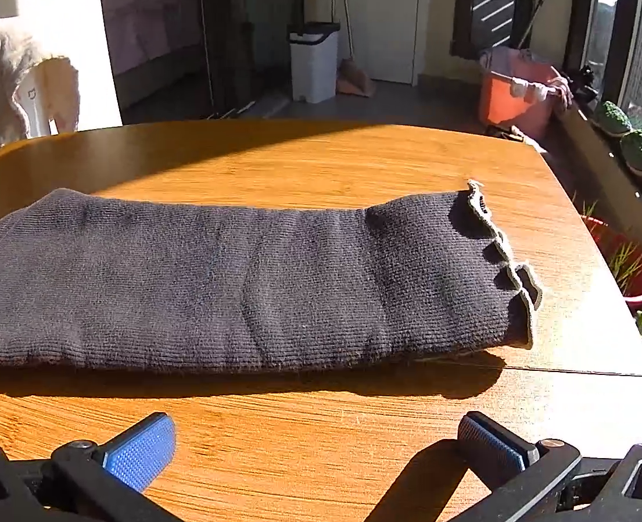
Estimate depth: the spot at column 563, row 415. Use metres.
Approx. 0.15m.
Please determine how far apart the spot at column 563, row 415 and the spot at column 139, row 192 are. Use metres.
Approx. 0.30m.
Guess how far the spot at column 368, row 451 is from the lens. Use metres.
Approx. 0.15m.
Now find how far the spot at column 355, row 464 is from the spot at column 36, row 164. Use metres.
Approx. 0.41m.
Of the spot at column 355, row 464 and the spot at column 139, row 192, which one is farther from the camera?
The spot at column 139, row 192.
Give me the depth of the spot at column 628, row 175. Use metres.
Approx. 1.14m.
